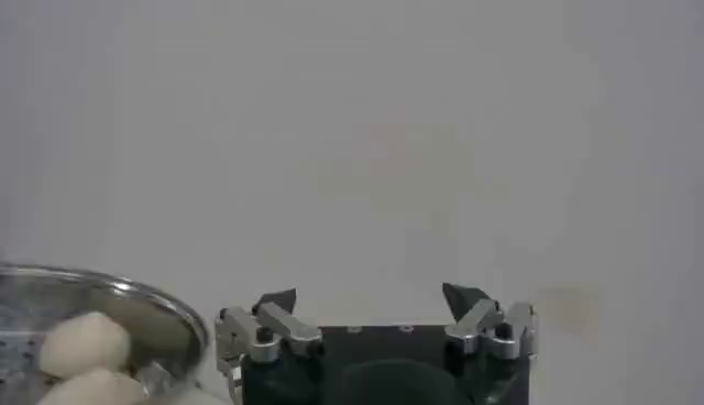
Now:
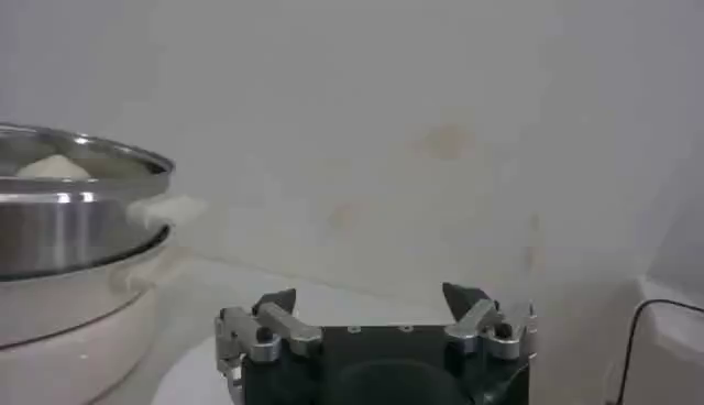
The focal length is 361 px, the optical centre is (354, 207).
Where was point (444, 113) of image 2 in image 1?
[568, 267]
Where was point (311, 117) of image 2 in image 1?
[392, 259]
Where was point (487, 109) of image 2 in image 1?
[632, 266]
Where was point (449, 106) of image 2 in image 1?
[574, 258]
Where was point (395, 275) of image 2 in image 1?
out of view
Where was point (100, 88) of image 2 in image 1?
[179, 212]
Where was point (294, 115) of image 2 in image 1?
[372, 254]
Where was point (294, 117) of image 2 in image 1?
[371, 257]
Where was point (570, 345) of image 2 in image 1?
out of view
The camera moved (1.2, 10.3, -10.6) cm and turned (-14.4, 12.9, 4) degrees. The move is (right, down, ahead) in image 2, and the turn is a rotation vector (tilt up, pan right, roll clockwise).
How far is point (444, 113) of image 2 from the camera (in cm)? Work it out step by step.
Match in image 1: (568, 267)
Lens distortion: small
Without the rotation = (568, 267) rotated by (14.4, -12.9, -4) degrees = (469, 163)
Disparity in y = 163 − 113 = 50 px
Pixels from centre = 163 − 207 = -44 px
Depth = (focal length × move down − pixels from centre × move ahead) / disparity = (361 × 10.3 − (-44) × (-10.6)) / 50 = (3718.3 − 466.4) / 50 = 3251.9 / 50 = 65.0 cm
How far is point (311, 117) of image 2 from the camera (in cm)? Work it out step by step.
Match in image 1: (392, 259)
Lens distortion: small
Without the rotation = (392, 259) rotated by (14.4, -12.9, -4) degrees = (310, 168)
Disparity in y = 168 − 117 = 51 px
Pixels from centre = 168 − 207 = -39 px
Depth = (focal length × move down − pixels from centre × move ahead) / disparity = (361 × 10.3 − (-39) × (-10.6)) / 51 = (3718.3 − 413.4) / 51 = 3304.9 / 51 = 64.8 cm
